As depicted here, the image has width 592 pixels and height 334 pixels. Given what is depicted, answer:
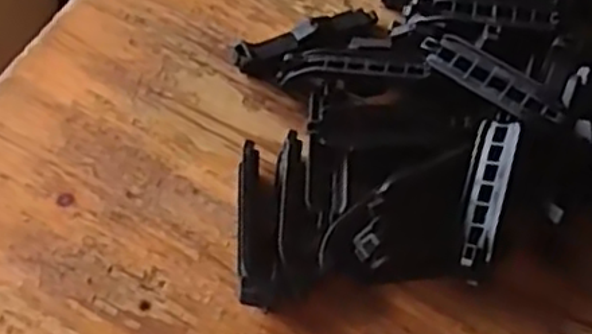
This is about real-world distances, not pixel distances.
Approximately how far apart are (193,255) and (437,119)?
0.404 ft

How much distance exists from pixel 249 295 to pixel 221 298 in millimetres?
16

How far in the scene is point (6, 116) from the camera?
0.383 metres

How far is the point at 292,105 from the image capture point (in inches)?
15.54

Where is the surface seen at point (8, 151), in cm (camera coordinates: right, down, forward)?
(-13.1, -0.7, 37.6)

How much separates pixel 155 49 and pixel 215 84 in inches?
1.39

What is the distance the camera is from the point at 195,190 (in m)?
0.370

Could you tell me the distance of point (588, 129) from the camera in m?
0.358

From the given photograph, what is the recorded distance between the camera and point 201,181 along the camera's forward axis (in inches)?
14.64

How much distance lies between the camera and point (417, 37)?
38.0cm

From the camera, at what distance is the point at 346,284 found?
35.3cm

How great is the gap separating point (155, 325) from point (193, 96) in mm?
111

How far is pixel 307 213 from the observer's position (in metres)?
0.347

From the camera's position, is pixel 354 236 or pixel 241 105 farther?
pixel 241 105

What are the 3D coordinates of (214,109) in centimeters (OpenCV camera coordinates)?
(-3.9, -2.7, 38.9)

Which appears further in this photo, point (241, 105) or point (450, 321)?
point (241, 105)

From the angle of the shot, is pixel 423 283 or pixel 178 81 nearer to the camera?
pixel 423 283

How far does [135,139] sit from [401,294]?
141mm

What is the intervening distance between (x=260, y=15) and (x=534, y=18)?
133 mm

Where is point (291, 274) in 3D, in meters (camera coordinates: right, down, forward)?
(-0.002, 0.044, 0.340)

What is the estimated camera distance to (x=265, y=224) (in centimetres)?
34.7
